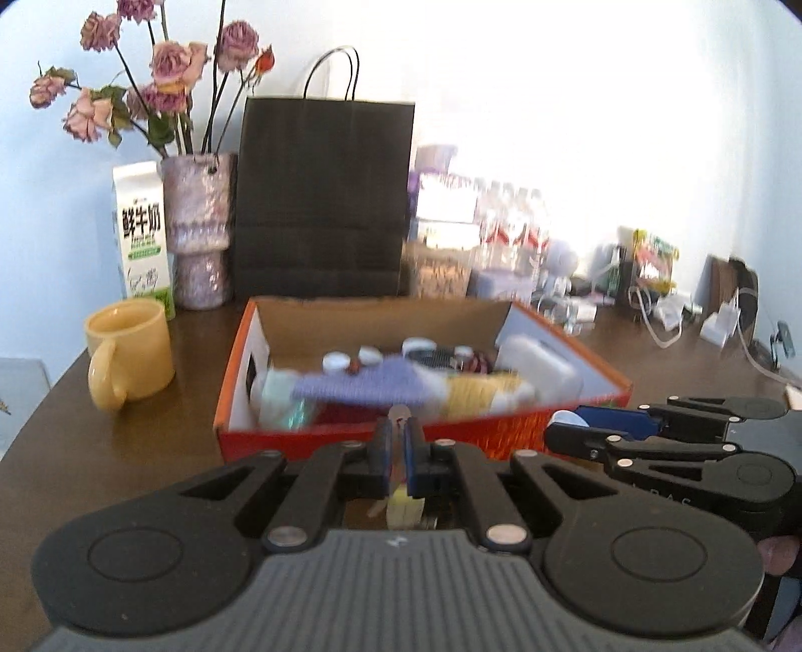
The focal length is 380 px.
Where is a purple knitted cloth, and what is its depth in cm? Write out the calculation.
Position in the image: (388, 383)
Opposite edges: (296, 384), (420, 380)
Size in the image = sqrt((420 - 296)^2 + (384 - 380)^2) = 124 px
Real size: about 9.9 cm
Depth = focal length * real size / size in the image = 380 * 9.9 / 124 = 30.3 cm
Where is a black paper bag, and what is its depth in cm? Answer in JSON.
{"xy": [324, 168], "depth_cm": 49.9}
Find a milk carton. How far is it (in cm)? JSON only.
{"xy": [138, 184], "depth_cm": 39.4}
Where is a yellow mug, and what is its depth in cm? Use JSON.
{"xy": [126, 336], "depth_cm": 28.4}
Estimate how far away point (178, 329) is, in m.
0.468
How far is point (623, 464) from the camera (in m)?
0.145
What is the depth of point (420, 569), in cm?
5.1
